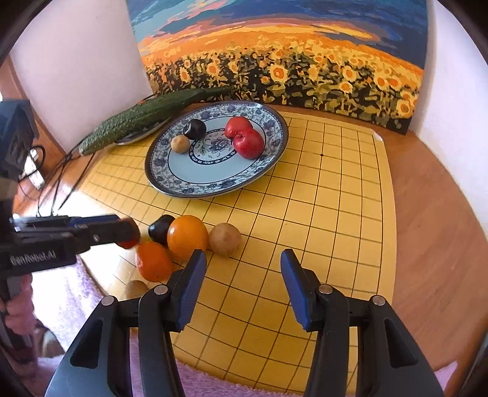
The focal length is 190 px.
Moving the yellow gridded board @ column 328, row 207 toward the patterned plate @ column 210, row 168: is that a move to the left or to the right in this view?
left
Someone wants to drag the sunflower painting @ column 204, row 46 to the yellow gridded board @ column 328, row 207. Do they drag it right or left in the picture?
right
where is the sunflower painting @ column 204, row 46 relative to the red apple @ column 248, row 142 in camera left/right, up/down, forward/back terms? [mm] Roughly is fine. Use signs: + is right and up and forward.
(-68, 192, 39)
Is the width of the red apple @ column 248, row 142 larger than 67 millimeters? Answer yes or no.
No
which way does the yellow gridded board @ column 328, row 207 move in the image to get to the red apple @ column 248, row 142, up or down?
up
